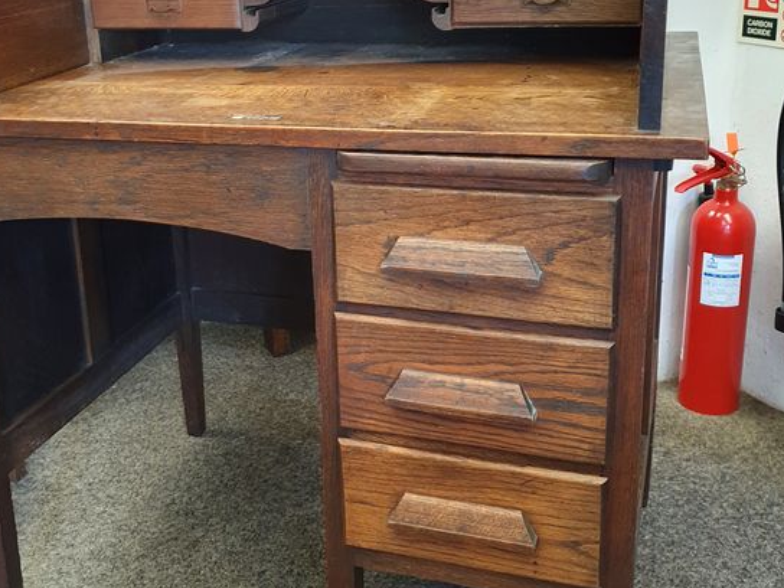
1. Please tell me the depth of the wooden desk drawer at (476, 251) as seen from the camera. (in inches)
Approximately 64.8 in.
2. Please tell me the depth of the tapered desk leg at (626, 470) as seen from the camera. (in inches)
Approximately 65.4 in.
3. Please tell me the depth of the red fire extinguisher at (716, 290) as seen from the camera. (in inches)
Approximately 99.7 in.
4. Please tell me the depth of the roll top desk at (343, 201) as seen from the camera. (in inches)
Approximately 66.6 in.
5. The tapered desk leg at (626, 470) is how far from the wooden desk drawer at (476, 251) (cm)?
Approximately 29.3 cm.
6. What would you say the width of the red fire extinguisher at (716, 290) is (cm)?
Approximately 10.2 cm.
